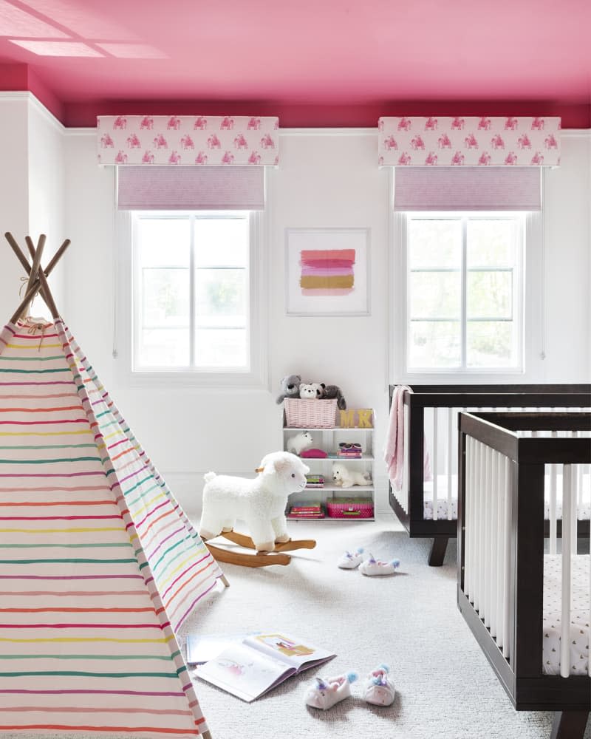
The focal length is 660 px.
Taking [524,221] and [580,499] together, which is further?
[524,221]

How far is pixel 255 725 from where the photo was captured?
167cm

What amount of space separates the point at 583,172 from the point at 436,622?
3.00 m

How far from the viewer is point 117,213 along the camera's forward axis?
403 cm

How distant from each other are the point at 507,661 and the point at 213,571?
1323 mm

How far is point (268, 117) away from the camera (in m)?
3.95

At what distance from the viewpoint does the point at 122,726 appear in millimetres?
1642

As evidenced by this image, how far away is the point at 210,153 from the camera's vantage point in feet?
12.9

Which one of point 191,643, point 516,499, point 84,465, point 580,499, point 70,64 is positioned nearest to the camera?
point 516,499

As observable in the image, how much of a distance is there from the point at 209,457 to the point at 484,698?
254 cm

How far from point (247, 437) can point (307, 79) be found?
82.9 inches

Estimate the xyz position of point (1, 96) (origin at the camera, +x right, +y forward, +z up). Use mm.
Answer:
(-1529, 3422, 1421)

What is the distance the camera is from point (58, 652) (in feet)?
5.53

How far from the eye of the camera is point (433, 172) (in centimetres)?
398

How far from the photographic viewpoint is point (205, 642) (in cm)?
214

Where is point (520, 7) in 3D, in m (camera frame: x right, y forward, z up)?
(0.97, 2.84, 1.57)

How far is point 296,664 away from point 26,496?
3.01 ft

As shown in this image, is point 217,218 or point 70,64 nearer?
point 70,64

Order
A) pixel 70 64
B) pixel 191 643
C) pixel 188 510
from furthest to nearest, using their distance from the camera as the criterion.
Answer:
pixel 188 510 → pixel 70 64 → pixel 191 643

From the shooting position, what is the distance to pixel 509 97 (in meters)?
3.91

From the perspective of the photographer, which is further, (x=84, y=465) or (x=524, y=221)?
(x=524, y=221)

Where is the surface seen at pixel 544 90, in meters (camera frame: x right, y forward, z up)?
(1.44, 3.80, 1.61)

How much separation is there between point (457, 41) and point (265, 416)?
2.29 m
